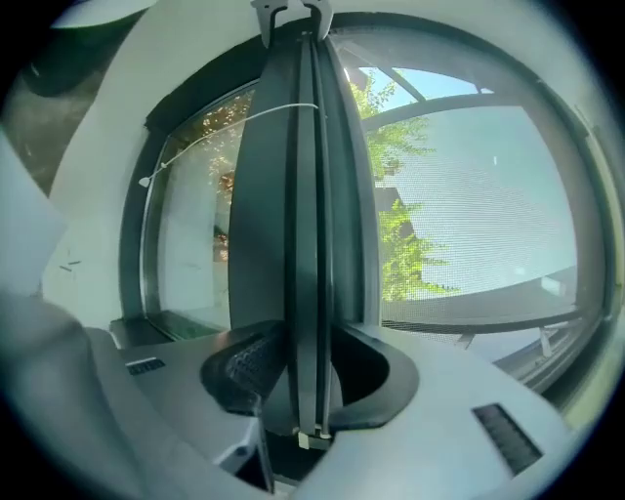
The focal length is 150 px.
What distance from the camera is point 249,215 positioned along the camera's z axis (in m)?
0.118

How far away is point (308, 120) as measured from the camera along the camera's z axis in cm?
10.8
